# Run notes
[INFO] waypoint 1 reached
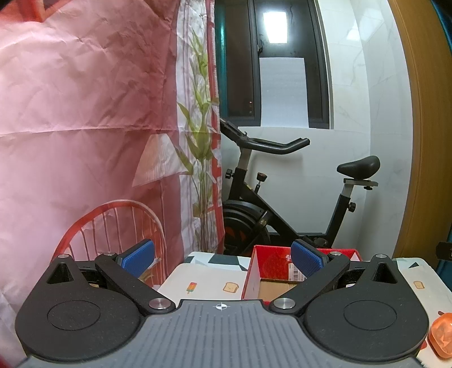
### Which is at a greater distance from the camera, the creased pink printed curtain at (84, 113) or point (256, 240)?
point (256, 240)

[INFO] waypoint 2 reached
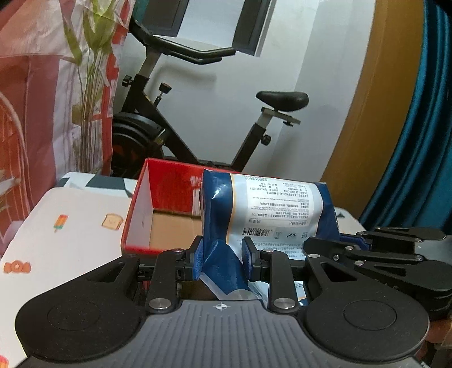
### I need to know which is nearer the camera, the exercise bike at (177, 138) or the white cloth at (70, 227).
the white cloth

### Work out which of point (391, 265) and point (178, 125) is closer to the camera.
point (391, 265)

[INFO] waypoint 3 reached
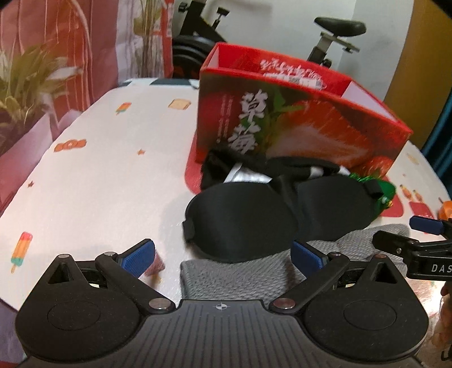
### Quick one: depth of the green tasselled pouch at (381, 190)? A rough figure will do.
21 centimeters

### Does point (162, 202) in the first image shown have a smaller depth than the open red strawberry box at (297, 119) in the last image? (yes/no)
no

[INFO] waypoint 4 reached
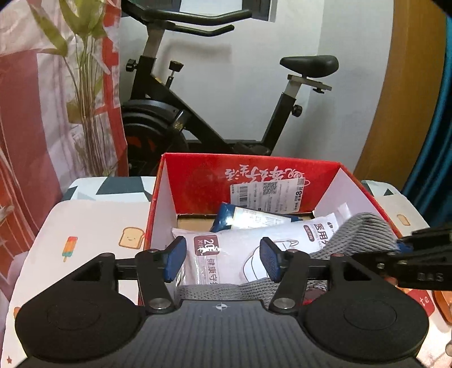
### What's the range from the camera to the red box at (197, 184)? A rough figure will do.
32 centimeters

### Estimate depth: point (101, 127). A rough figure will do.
51 centimeters

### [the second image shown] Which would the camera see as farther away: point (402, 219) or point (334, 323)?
point (402, 219)

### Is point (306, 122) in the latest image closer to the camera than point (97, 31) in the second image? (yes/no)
no

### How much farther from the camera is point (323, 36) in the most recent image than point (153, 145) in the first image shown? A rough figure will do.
29 centimeters

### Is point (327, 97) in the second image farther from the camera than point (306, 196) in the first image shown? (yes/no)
no

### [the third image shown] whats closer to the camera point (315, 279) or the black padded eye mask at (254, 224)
point (315, 279)

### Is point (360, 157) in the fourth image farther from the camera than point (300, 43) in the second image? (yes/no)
no

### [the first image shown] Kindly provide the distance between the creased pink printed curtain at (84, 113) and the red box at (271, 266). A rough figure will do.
59 centimeters

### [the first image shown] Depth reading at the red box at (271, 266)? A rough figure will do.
57 centimeters

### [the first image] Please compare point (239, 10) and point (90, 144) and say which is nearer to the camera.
point (90, 144)

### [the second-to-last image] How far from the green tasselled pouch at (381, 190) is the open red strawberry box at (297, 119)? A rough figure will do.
14 centimeters

